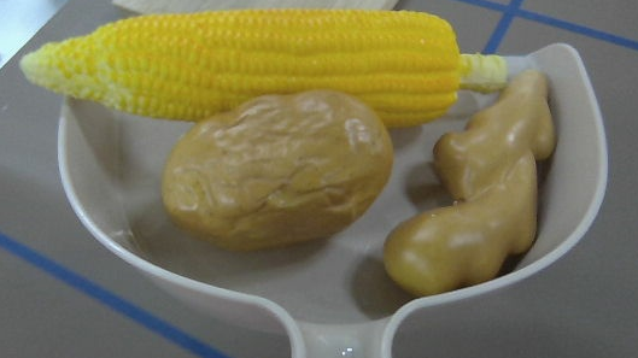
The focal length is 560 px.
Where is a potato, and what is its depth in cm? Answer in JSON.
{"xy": [280, 170], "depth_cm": 19.1}
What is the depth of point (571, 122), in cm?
22.4
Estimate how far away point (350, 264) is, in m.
0.23
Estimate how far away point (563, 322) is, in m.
0.40
